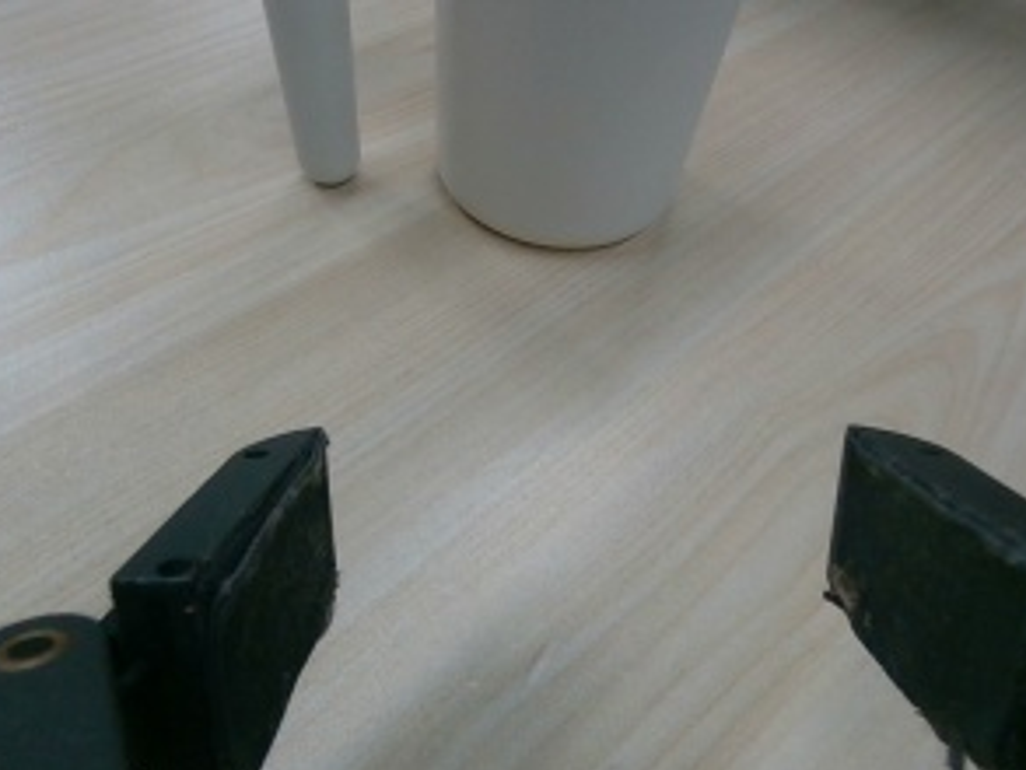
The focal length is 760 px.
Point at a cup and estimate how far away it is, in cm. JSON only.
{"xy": [579, 106], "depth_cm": 17.4}
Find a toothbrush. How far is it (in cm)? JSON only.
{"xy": [313, 85], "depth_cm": 18.7}
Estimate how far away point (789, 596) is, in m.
0.15
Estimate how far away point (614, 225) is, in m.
0.20
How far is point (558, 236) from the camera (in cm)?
20.3
